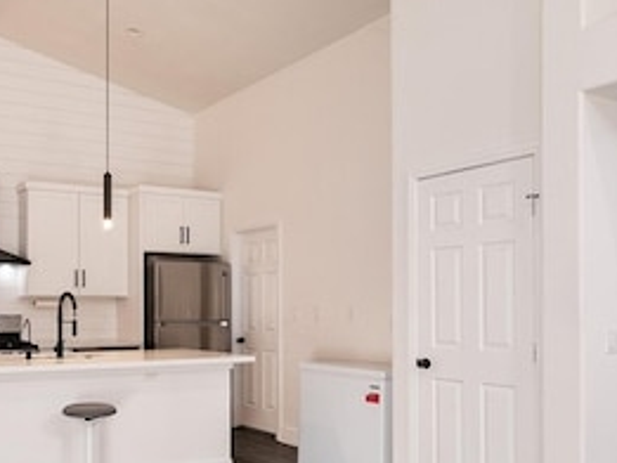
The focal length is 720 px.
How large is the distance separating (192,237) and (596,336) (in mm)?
4380

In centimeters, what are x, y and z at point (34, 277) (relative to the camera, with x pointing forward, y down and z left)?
(640, 42, 256)

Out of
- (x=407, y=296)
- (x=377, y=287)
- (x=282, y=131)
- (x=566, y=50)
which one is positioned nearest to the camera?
(x=566, y=50)

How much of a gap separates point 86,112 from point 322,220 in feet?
9.23

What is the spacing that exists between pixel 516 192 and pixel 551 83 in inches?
22.4

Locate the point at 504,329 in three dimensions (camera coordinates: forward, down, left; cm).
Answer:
(409, 54, -102)

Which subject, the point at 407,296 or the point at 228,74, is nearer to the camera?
the point at 407,296

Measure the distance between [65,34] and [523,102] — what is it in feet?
14.1

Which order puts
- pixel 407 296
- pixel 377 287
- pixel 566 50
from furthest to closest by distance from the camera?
pixel 377 287 → pixel 407 296 → pixel 566 50

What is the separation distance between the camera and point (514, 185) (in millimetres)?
4100

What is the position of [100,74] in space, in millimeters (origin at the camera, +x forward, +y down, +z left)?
(7334, -1600, 2146)

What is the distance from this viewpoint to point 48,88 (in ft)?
23.1

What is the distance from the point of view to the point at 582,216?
369 cm

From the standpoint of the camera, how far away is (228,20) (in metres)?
6.03

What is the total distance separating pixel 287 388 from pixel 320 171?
197cm

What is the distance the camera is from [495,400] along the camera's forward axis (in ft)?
13.4

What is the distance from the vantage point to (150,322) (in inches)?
269

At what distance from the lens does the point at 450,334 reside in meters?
4.36

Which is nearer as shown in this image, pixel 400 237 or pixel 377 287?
pixel 400 237

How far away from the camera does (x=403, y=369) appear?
451 centimetres

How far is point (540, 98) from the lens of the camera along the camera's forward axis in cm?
396

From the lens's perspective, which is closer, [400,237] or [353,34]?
[400,237]

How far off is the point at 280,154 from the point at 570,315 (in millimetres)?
3593
